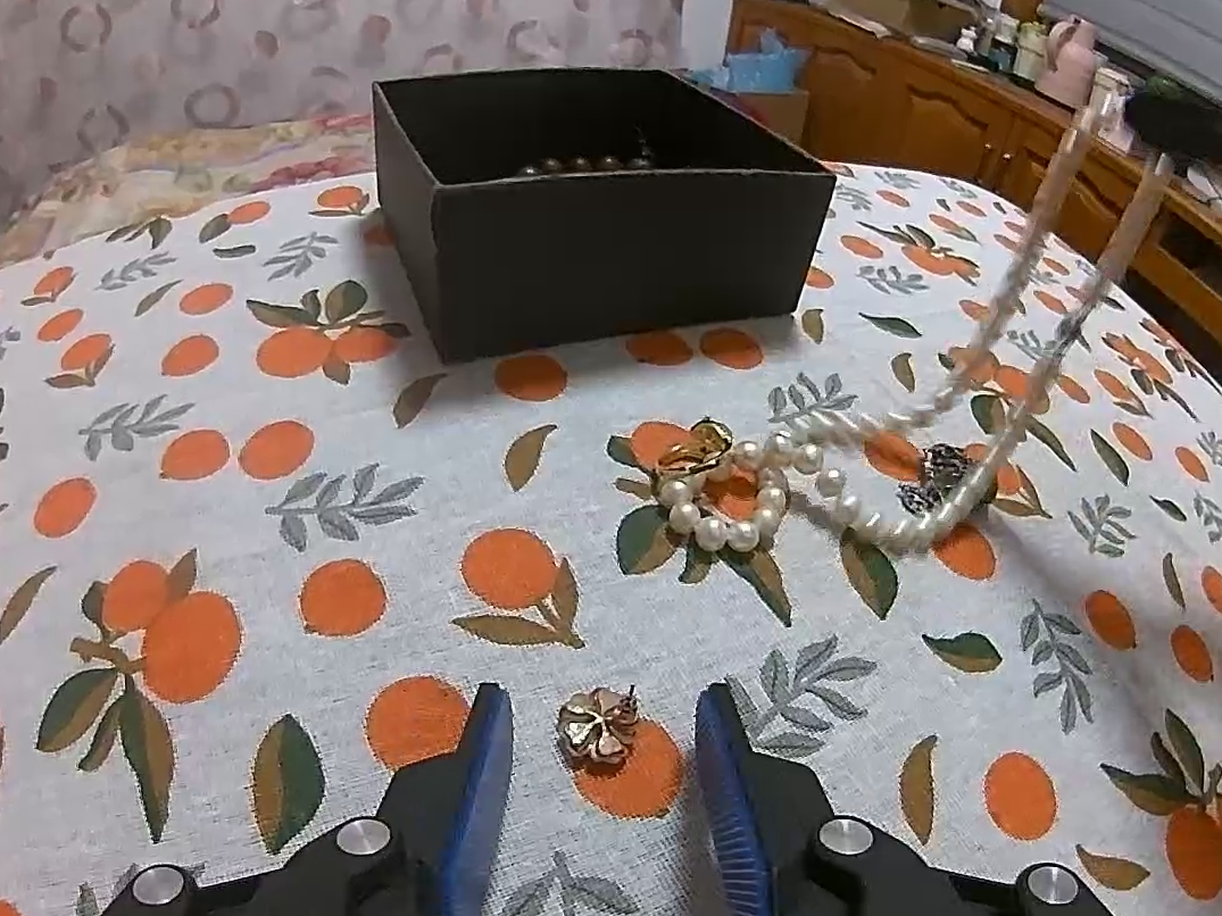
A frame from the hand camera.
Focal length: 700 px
Carrying the wooden sideboard at (1006, 134) to the black box at (597, 214) means a horizontal move to the left in the frame.
Along the image's vertical axis, the gold flower earring at (599, 725) is displaced from the wooden sideboard at (1006, 134) in this direction: down.
To place the wooden sideboard at (1006, 134) at the gold flower earring at (599, 725), the robot would have to move it horizontally to the left in the image.
the wooden sideboard at (1006, 134) is the destination; in depth from the camera, the dark earring at (938, 475) goes farther
